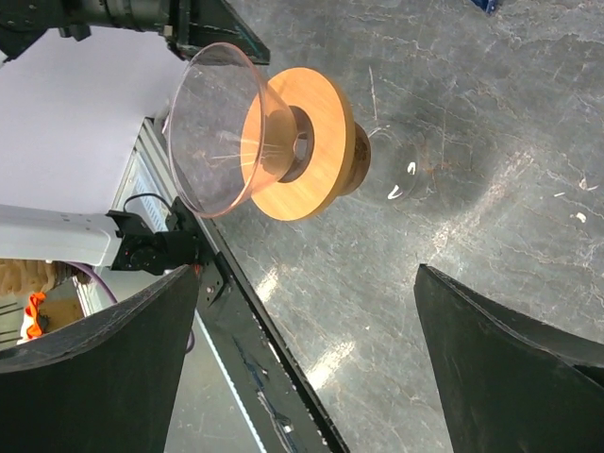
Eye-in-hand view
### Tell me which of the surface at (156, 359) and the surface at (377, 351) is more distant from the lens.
The surface at (377, 351).

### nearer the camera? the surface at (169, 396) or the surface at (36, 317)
The surface at (169, 396).

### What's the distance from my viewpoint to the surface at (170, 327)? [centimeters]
~12.1 centimetres.

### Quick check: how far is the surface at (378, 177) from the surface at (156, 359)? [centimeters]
~36.0 centimetres.

